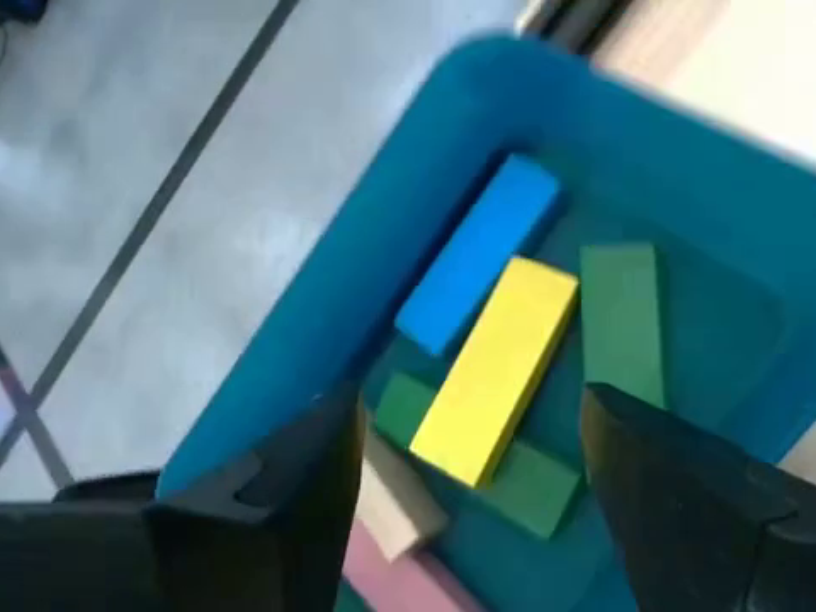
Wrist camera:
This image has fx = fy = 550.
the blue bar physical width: 2.2 cm
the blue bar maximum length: 7.6 cm
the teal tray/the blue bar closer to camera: The teal tray
